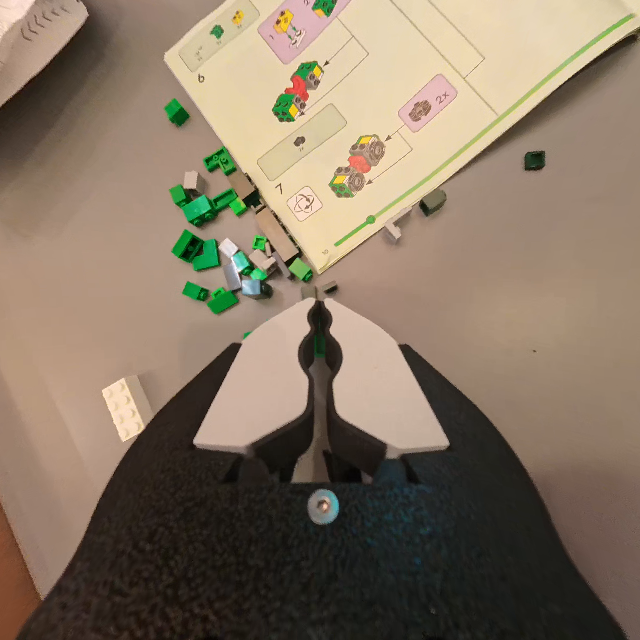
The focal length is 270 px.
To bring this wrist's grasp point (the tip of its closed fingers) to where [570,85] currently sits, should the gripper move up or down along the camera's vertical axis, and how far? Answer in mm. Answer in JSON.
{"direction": "up", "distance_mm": 108}

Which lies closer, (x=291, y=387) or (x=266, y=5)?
(x=291, y=387)

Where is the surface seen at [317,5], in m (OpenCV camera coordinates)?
(-0.001, -0.182, 0.155)

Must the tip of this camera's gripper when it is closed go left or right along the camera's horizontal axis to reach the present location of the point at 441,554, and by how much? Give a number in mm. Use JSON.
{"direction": "right", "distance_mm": 20}

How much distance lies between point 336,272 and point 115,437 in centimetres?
16.5

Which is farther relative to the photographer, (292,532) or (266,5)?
(266,5)

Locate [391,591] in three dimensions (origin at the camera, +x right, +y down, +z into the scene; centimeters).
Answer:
(1.1, 4.1, 4.0)

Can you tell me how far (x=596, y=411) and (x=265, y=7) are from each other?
28.5 cm

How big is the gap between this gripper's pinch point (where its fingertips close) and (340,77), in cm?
12.9

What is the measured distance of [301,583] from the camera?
0.041 meters

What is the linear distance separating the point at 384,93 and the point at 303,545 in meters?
0.194

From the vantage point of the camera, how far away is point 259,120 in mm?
160

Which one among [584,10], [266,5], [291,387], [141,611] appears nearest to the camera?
[141,611]

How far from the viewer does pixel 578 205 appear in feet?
0.428

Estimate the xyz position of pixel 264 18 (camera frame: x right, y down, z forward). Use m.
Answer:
(-0.034, -0.182, 0.163)

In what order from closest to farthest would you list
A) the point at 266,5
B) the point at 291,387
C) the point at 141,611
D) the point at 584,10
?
1. the point at 141,611
2. the point at 291,387
3. the point at 584,10
4. the point at 266,5

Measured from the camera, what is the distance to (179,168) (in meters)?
0.168

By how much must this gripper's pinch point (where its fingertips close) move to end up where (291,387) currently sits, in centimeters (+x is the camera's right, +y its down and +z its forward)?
(-0.9, 2.9, -6.5)

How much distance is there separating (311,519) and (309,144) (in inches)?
6.79

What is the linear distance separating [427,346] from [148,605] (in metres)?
0.131

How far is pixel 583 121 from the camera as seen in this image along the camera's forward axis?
0.132m

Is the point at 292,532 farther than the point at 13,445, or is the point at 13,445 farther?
the point at 13,445

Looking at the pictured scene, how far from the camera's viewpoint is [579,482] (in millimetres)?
124

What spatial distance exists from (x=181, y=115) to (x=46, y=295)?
145 mm

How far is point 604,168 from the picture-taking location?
0.130 meters

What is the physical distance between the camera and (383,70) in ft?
0.480

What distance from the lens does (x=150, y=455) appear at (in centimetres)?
6.1
